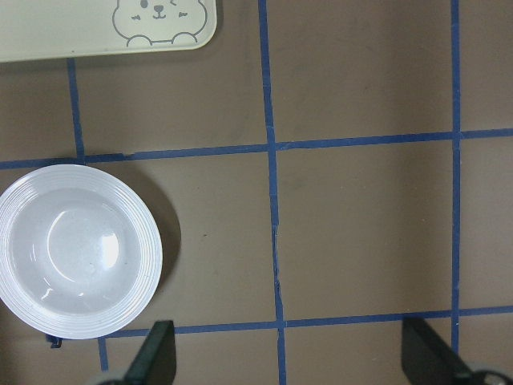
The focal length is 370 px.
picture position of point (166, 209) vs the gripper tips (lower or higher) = higher
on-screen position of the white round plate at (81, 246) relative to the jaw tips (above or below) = above
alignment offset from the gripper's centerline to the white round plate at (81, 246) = left by 24.7cm, down by 5.1cm
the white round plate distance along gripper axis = 32.9cm
